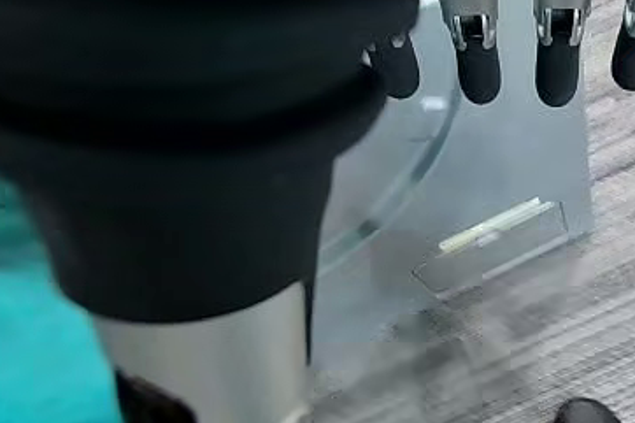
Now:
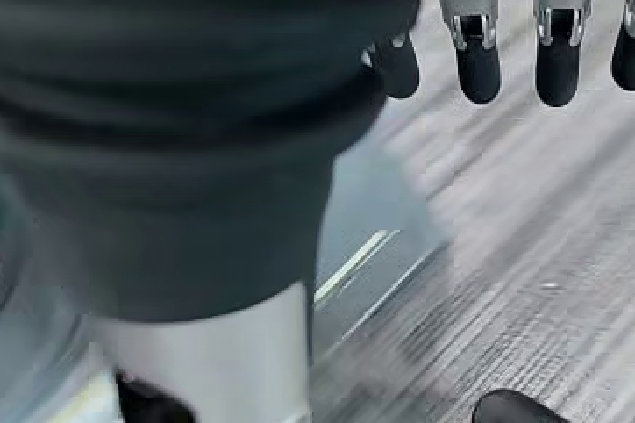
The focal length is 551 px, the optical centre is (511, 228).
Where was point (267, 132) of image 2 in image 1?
on the gripper
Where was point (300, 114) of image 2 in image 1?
on the gripper
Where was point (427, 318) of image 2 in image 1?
[541, 302]
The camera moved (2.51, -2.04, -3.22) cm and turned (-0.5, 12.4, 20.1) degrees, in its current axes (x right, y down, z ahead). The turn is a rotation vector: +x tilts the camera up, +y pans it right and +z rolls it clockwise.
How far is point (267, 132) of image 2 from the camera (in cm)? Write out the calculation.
In image 1: it moves with the camera, so can't triangulate
Depth: about 6.2 cm
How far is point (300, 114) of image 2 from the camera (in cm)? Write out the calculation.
In image 1: it moves with the camera, so can't triangulate
Depth: about 6.5 cm
